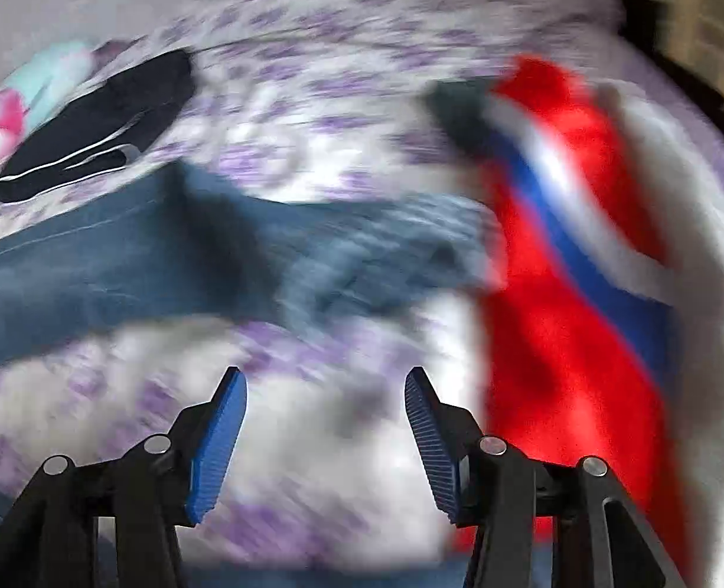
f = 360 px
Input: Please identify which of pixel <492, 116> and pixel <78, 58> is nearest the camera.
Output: Pixel <492, 116>.
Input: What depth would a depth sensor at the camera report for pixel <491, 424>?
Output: About 12.5 cm.
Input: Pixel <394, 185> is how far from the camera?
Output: About 22.6 cm.
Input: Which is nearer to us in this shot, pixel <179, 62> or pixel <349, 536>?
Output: Pixel <349, 536>.
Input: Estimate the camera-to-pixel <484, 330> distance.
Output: About 15.1 cm.
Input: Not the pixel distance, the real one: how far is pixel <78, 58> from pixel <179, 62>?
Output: About 44.4 cm.
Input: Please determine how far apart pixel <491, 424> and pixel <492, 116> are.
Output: About 18.7 cm.
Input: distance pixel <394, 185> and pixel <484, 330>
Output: About 11.8 cm.
